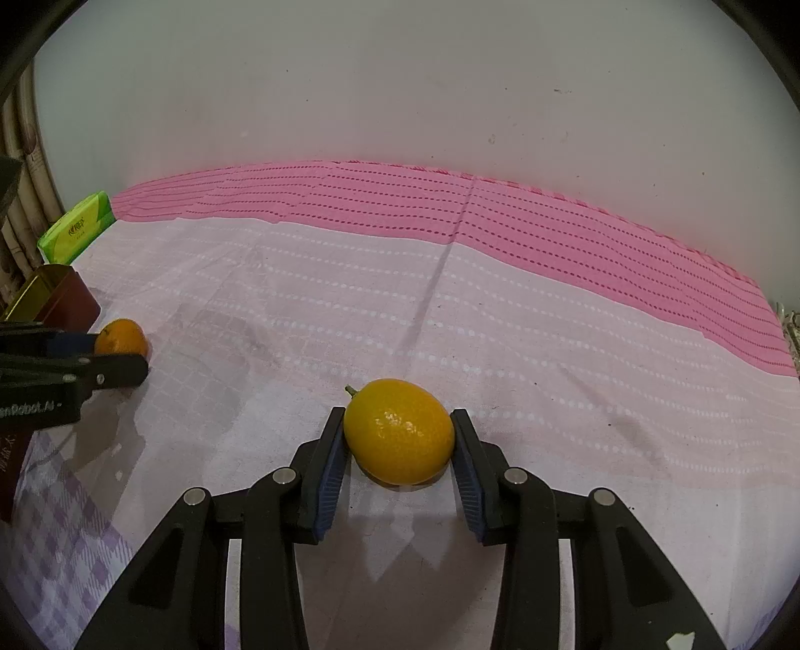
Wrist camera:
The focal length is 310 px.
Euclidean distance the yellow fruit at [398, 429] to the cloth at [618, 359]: 13.7 centimetres
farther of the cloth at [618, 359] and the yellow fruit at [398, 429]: the cloth
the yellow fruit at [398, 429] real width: 3.5 centimetres
